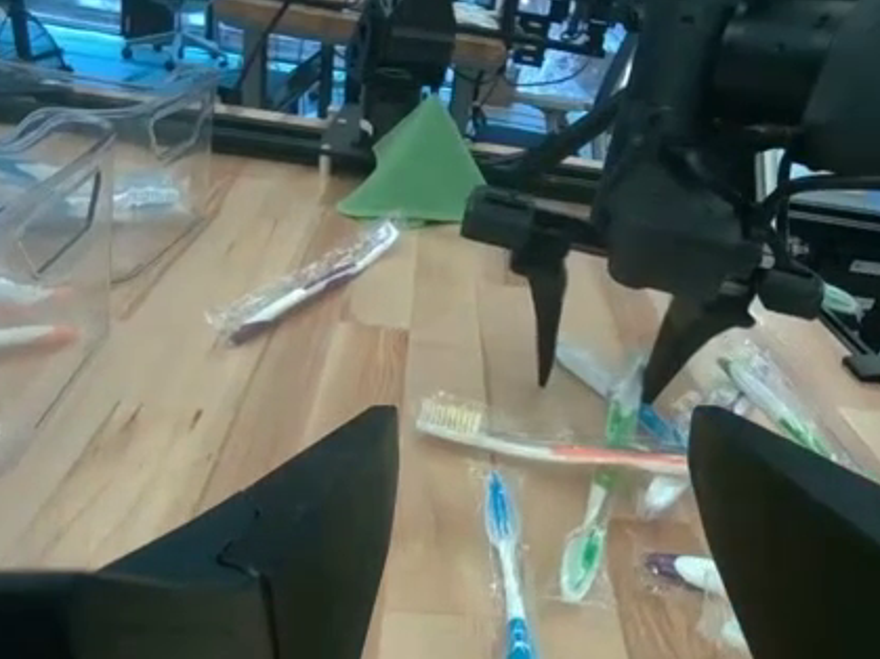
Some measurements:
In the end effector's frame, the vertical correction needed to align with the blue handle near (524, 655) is 13.3 cm down.
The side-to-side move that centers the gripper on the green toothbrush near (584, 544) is 2.8 cm to the right.
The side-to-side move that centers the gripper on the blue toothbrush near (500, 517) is 0.8 cm to the left.
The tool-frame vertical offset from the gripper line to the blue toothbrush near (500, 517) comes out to 12.4 cm down.
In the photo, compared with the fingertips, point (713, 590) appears lower.
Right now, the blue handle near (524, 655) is 15.6 cm from the gripper tips.
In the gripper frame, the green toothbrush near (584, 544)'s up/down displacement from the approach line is 13.2 cm down.
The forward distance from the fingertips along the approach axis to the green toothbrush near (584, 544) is 13.9 cm.
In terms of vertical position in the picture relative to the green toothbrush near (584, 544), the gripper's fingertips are further up.
